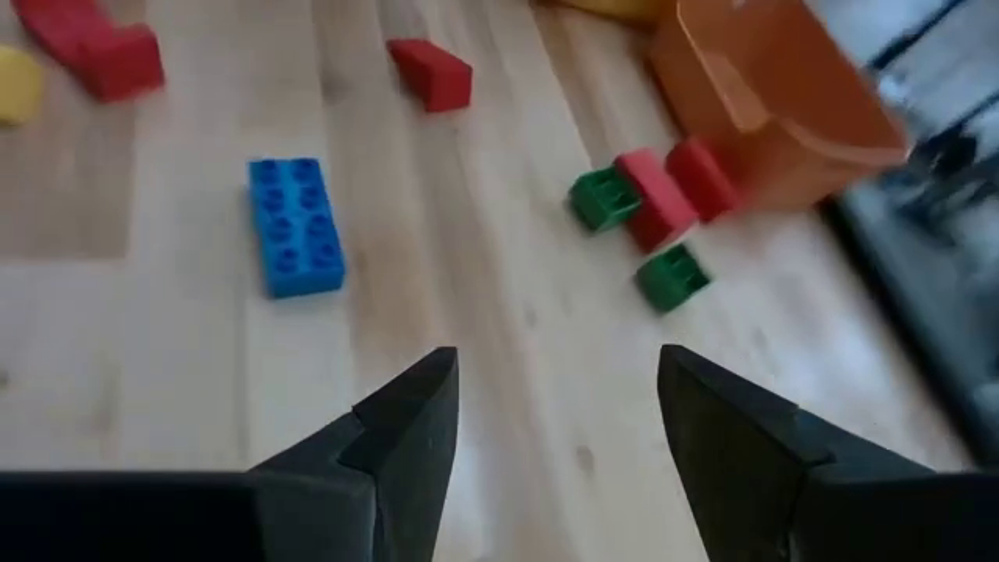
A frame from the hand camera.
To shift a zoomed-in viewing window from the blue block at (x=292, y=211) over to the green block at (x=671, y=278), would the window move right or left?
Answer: Right.
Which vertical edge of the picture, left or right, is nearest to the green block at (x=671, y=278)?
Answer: Right.
